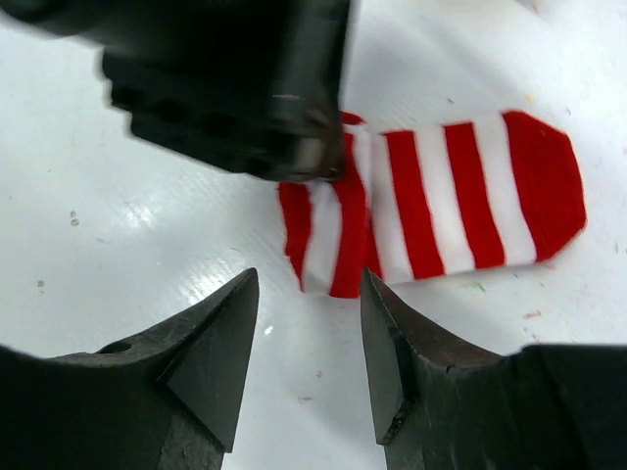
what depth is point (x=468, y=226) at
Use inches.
7.9 in
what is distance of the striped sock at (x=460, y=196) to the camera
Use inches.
8.0 in
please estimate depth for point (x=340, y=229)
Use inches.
7.6 in
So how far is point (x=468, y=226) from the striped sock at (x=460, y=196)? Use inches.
0.7 in
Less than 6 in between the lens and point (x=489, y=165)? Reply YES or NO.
NO
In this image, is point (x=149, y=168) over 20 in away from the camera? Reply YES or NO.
NO
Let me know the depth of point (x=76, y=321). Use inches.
8.4 in
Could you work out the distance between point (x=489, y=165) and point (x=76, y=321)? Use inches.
9.6 in
